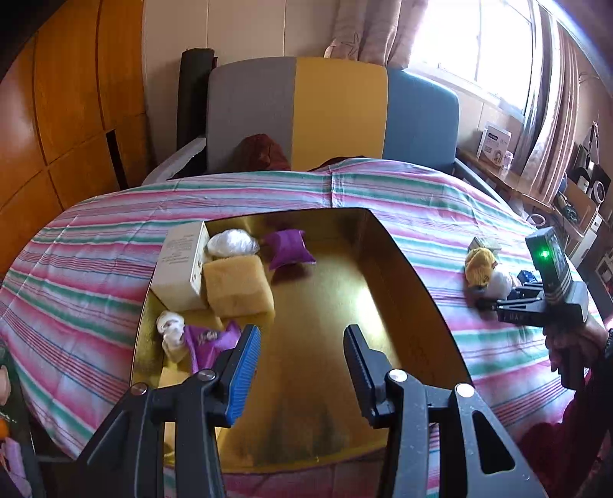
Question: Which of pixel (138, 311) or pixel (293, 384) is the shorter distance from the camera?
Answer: Pixel (293, 384)

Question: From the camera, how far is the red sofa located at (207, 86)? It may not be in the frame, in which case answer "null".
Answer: null

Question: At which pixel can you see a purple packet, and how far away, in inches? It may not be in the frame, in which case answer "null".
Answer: (208, 341), 7.2 inches

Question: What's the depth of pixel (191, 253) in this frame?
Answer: 9.2 inches

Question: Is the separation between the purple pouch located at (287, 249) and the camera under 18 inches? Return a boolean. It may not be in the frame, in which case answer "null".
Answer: True

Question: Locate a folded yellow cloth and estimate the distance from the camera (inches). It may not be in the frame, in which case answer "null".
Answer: null

